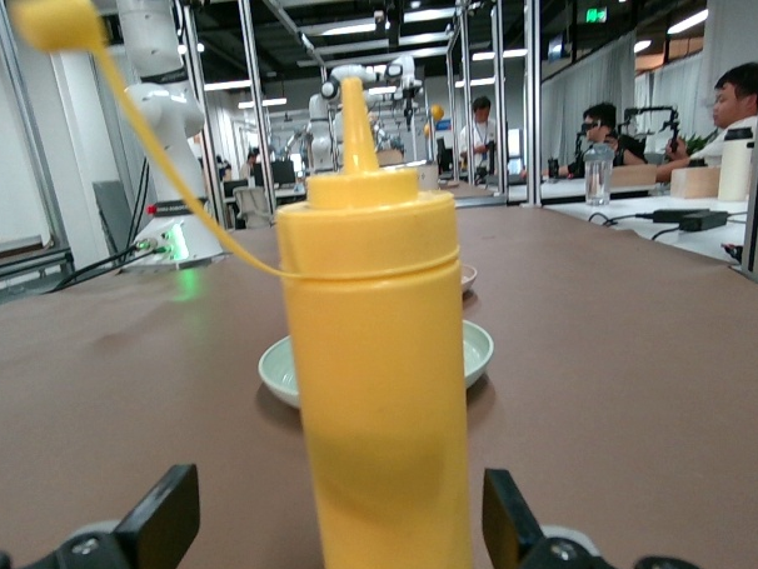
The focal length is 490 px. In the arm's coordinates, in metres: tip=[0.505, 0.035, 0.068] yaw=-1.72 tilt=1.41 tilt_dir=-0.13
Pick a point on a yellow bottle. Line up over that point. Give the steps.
Yellow bottle: at (375, 324)
Spot straight below the gripper: (345, 478)
Offset right in the picture ≈ 0.016 m
Offset up in the picture ≈ -0.004 m
Picture right, in the arm's axes = (cos(yaw), sin(yaw)) = (cos(-1.72), sin(-1.72)) = (-0.149, -0.989)
Picture up, in the arm's axes = (-sin(yaw), cos(yaw)) = (0.989, -0.149)
Move = offset right · picture right + offset up · picture up = 0.016 · (-0.149, -0.989) + (-0.004) · (0.989, -0.149) = (-0.006, -0.015) m
Target = tip + move = (0.505, 0.035) + (-0.006, -0.015) = (0.499, 0.020) m
Length of the move = √((-0.006)² + (-0.015)²) = 0.016 m
Lined up before moving (within 0.02 m)? 0.016 < 0.02, so yes
